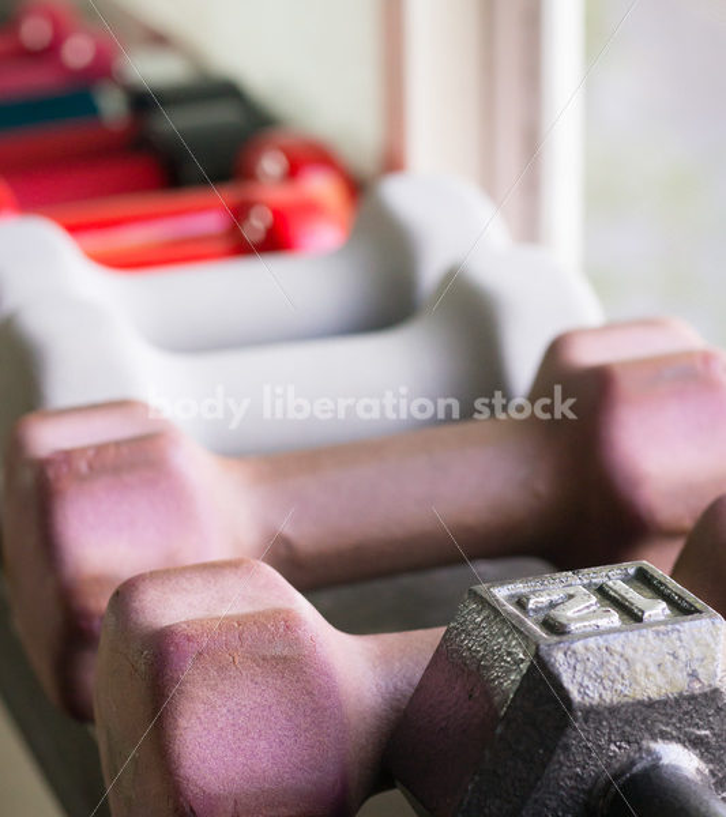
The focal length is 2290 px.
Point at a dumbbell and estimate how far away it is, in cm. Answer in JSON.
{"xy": [363, 490], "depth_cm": 57.5}
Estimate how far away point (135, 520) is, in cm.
55.1
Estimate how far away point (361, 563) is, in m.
0.576
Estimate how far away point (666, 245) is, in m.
0.853
